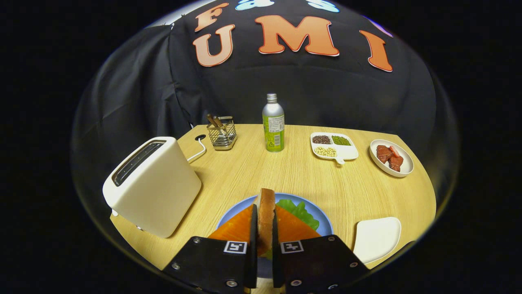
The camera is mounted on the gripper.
Horizontal move in the image needed to bring the white toaster to the green bottle: right.
versus the green bottle, the blue plate at 325,230 in camera depth: closer
Which way the white tray at 347,151 moves to reach the white toaster, left or right in the image: left.
the on-screen vertical direction for getting the blue plate at 325,230 to the green bottle is up
the depth move for the blue plate at 325,230 to reach the white tray at 347,151, relative to the camera, is farther
The depth of the green bottle relative to the white toaster, from the camera's perspective: farther.
In this shot, the vertical image direction of the blue plate at 325,230 with respect to the white toaster is down.
Horizontally in the image, the white toaster is, relative to the blue plate at 325,230, to the left.
